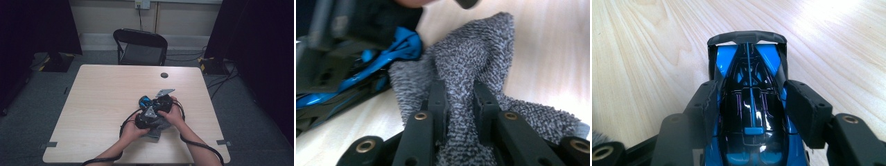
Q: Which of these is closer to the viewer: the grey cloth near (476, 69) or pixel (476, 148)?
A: pixel (476, 148)
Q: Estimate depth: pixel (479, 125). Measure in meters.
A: 0.08
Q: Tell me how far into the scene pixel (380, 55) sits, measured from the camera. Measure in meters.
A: 0.11
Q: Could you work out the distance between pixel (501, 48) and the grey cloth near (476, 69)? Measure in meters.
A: 0.02
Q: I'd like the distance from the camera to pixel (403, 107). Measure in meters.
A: 0.09
